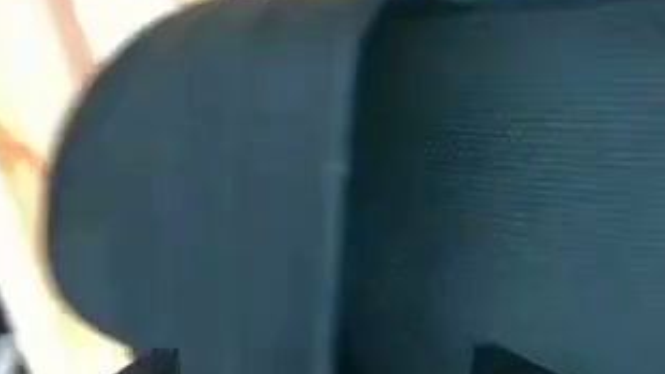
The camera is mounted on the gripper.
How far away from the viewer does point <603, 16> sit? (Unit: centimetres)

13.8

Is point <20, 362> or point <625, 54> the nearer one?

point <625, 54>

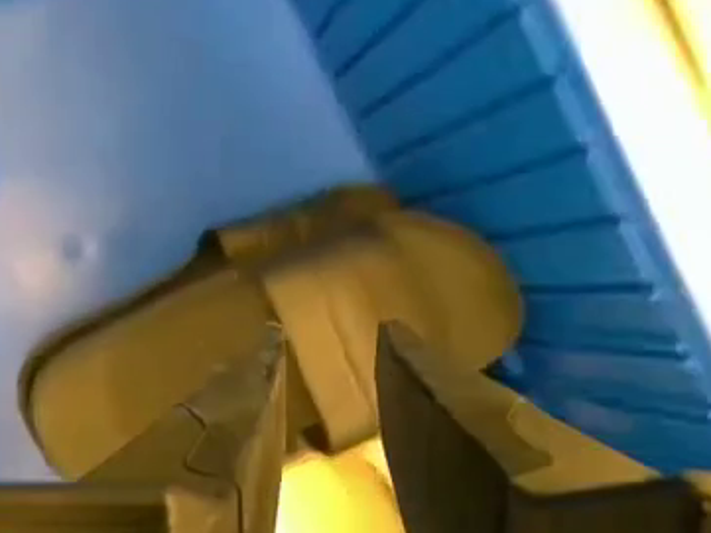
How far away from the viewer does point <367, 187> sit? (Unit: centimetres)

41.9

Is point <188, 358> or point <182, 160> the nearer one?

point <188, 358>

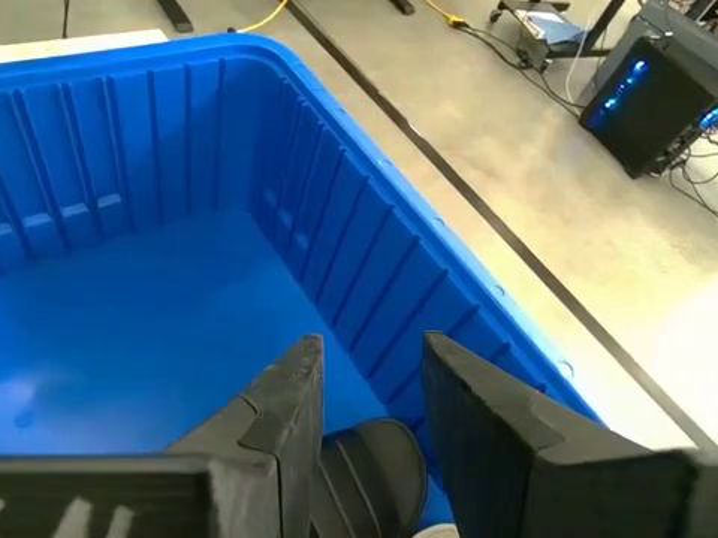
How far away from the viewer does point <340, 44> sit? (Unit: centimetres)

254.2

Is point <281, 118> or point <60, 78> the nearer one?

point <60, 78>

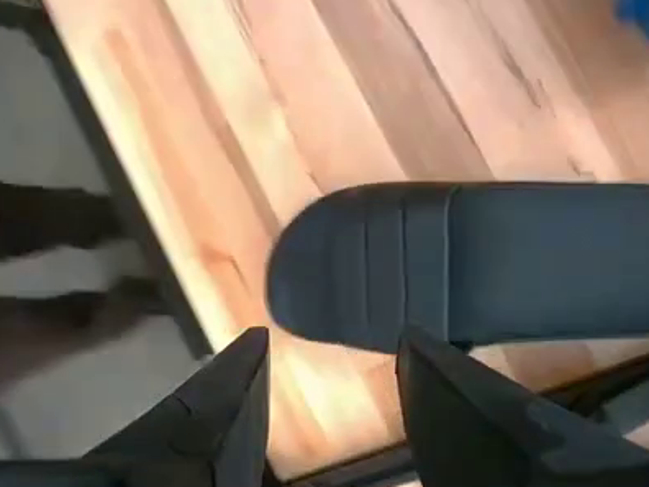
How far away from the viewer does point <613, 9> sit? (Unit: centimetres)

28.4

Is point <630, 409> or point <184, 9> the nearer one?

point <630, 409>

